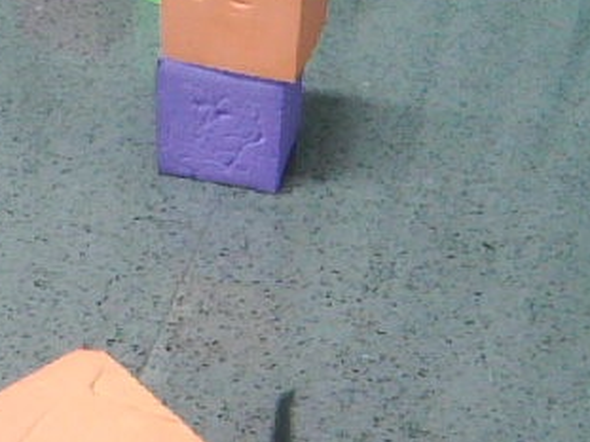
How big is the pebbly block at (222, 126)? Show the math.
True size ≈ 6.4 cm
Endpoints: (159, 115), (295, 139)
Size in pixels = √((295 − 159)² + (139 − 115)²) = 138 px
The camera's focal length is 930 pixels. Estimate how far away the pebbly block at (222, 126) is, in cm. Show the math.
Depth = focal length × true size / size in pixels = 930 × 6.4 / 138 = 43.1 cm
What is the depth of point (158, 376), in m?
0.35
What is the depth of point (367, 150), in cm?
46.9
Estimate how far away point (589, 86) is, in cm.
52.6
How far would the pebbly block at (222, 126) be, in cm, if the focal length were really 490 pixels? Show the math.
Depth = focal length × true size / size in pixels = 490 × 6.4 / 138 = 22.7 cm
